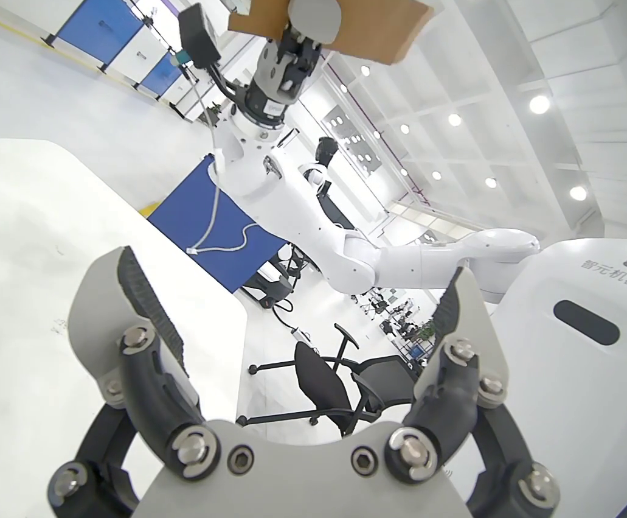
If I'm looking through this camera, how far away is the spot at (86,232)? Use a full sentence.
The spot at (86,232) lies at roughly 47.4 centimeters from the camera.
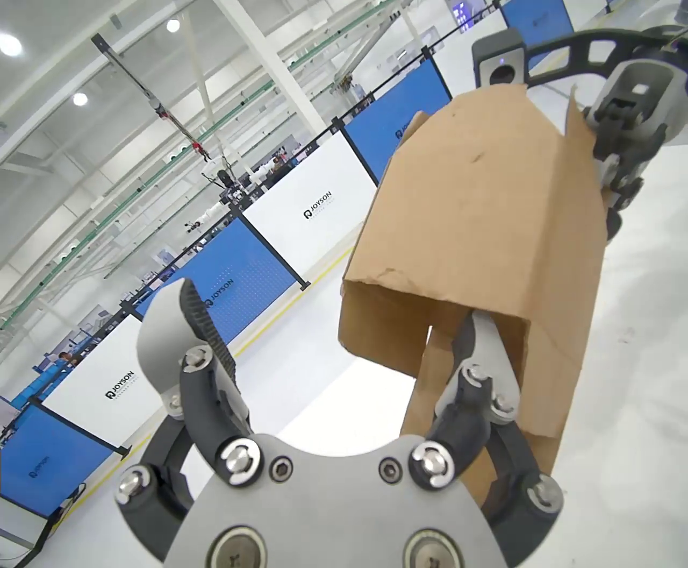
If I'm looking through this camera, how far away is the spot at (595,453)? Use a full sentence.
The spot at (595,453) lies at roughly 21.7 centimeters from the camera.
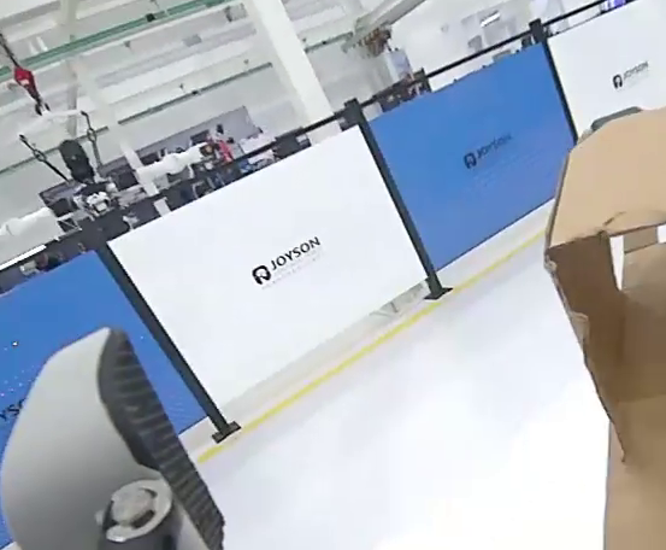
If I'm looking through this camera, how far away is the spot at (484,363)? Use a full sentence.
The spot at (484,363) lies at roughly 227.7 centimeters from the camera.
